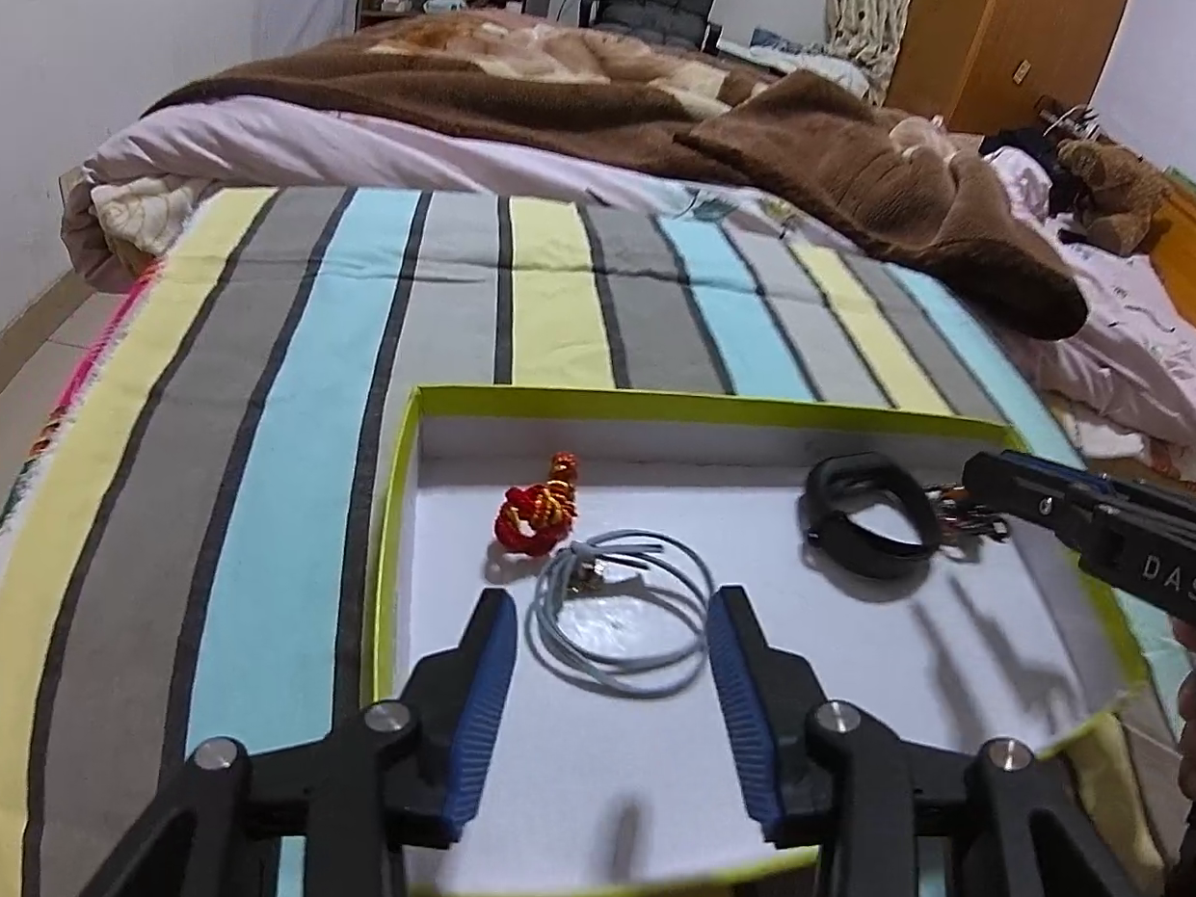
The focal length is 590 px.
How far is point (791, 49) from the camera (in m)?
2.057
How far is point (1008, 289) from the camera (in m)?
0.522
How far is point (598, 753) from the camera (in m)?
0.147
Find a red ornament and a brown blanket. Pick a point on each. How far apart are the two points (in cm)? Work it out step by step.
Red ornament: pixel (534, 516), depth ≈ 17.7 cm
Brown blanket: pixel (491, 77), depth ≈ 60.7 cm
Gap across the image ≈ 48.8 cm
Depth gap = 60.7 - 17.7 = 43.0 cm
Distance = sqrt(gap across the image^2 + depth gap^2) = sqrt(48.8^2 + 43.0^2) = 65.0 cm
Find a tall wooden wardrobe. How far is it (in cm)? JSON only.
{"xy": [1022, 29], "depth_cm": 123.2}
